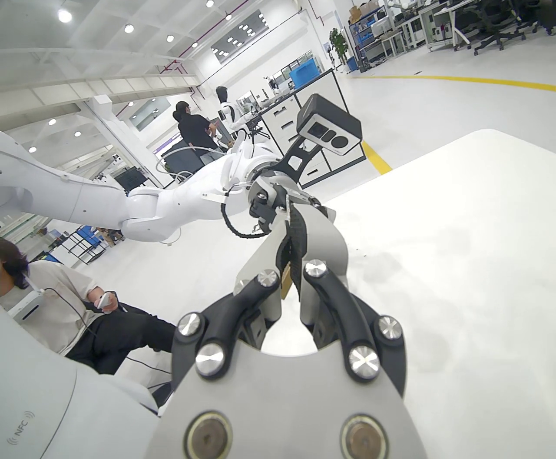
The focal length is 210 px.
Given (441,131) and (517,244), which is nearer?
(517,244)

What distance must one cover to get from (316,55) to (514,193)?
22.380 ft

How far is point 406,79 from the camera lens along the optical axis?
343.5 cm

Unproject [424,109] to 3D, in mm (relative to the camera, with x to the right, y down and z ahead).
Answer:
(1560, -1218, 2282)

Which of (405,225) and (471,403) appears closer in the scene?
(471,403)

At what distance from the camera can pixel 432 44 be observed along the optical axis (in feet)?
12.266

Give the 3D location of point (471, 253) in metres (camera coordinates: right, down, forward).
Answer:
(0.250, 0.047, 0.270)

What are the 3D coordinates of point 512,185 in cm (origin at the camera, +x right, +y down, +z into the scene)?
(35.5, -5.1, 30.6)

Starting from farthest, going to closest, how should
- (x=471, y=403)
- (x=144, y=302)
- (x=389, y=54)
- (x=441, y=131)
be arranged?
(x=389, y=54), (x=144, y=302), (x=441, y=131), (x=471, y=403)

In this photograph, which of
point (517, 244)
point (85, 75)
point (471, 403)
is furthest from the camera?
point (85, 75)

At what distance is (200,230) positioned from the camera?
10.290ft

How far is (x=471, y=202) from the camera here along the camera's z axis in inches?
12.87

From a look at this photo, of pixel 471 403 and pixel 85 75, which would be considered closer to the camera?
pixel 471 403

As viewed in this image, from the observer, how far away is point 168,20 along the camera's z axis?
12.592 ft

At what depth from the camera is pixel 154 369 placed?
1425 millimetres

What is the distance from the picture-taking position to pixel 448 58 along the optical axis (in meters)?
3.190

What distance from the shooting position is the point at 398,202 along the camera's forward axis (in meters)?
0.421

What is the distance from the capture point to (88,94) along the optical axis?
12.007 feet

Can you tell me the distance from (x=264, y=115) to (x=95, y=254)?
508.0 cm

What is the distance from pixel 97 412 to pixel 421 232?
584 mm

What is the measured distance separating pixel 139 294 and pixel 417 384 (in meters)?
3.107

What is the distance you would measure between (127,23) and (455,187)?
5.442 m

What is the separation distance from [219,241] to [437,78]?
3682 mm
